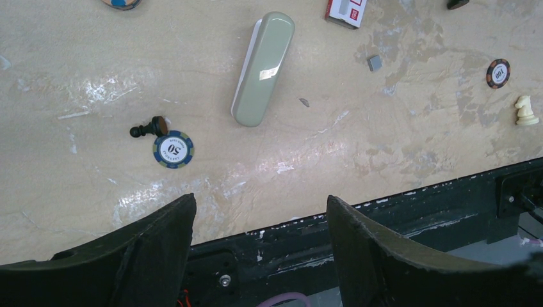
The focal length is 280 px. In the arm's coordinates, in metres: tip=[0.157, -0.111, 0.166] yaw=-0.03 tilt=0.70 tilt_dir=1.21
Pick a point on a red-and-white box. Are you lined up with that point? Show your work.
Red-and-white box: pixel (348, 18)
Going straight down, the gripper lands at: (228, 151)
Offset right in the image ≈ 0.127 m
Offset up in the image ≈ 0.140 m
Image right, in the arm's axes = (cos(yaw), sin(yaw)) = (cos(-0.03), sin(-0.03)) = (1.000, -0.030)
Image up, in the arm's axes = (-sin(yaw), cos(yaw)) = (0.030, 1.000)
Move = offset right × image right + offset up × image up = 0.127 × (1.000, -0.030) + 0.140 × (0.030, 1.000) = (0.131, 0.136) m
Target = tip + move = (0.157, -0.111) + (0.131, 0.136) = (0.288, 0.025) m
Length of the move = √(0.131² + 0.136²) = 0.189 m
Lined up (within 0.02 m)? 0.189 ≥ 0.02, so no
